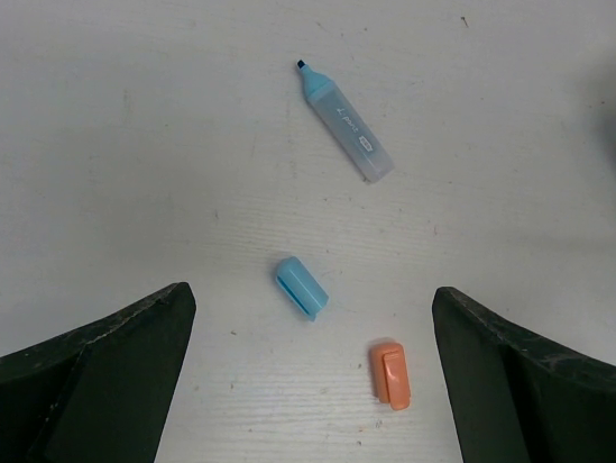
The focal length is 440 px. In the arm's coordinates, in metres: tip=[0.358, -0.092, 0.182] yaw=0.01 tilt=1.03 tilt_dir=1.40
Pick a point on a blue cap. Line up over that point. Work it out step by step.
Blue cap: at (296, 281)
Where the gripper would land: (253, 297)
Gap right in the picture ≈ 0.026 m
Gap up in the picture ≈ 0.011 m
Picture right, in the arm's axes = (cos(yaw), sin(yaw)) = (cos(0.01), sin(0.01)) = (1.000, 0.010)
Picture up, in the arm's axes = (-sin(yaw), cos(yaw)) = (-0.010, 1.000)
Move = gap right * picture right + gap up * picture up = 0.026 * (1.000, 0.010) + 0.011 * (-0.010, 1.000) = (0.026, 0.011) m
New position = tip + move = (0.358, -0.092) + (0.026, 0.011) = (0.384, -0.081) m
Length of the move = sqrt(0.026^2 + 0.011^2) = 0.028 m
Already lined up (within 0.02 m)? 0.028 >= 0.02, so no
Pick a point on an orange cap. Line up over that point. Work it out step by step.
Orange cap: at (386, 356)
Where the gripper would land: (253, 297)
Gap right in the picture ≈ 0.095 m
Gap up in the picture ≈ -0.042 m
Picture right, in the arm's axes = (cos(yaw), sin(yaw)) = (cos(0.01), sin(0.01)) = (1.000, 0.010)
Picture up, in the arm's axes = (-sin(yaw), cos(yaw)) = (-0.010, 1.000)
Move = gap right * picture right + gap up * picture up = 0.095 * (1.000, 0.010) + (-0.042) * (-0.010, 1.000) = (0.095, -0.041) m
New position = tip + move = (0.358, -0.092) + (0.095, -0.041) = (0.453, -0.133) m
Length of the move = sqrt(0.095^2 + (-0.041)^2) = 0.103 m
Already lined up (within 0.02 m)? 0.103 >= 0.02, so no
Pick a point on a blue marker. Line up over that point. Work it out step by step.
Blue marker: at (324, 96)
Where the gripper would land: (253, 297)
Gap right in the picture ≈ 0.045 m
Gap up in the picture ≈ 0.144 m
Picture right, in the arm's axes = (cos(yaw), sin(yaw)) = (cos(0.01), sin(0.01)) = (1.000, 0.010)
Picture up, in the arm's axes = (-sin(yaw), cos(yaw)) = (-0.010, 1.000)
Move = gap right * picture right + gap up * picture up = 0.045 * (1.000, 0.010) + 0.144 * (-0.010, 1.000) = (0.044, 0.144) m
New position = tip + move = (0.358, -0.092) + (0.044, 0.144) = (0.402, 0.052) m
Length of the move = sqrt(0.044^2 + 0.144^2) = 0.151 m
Already lined up (within 0.02 m)? 0.151 >= 0.02, so no
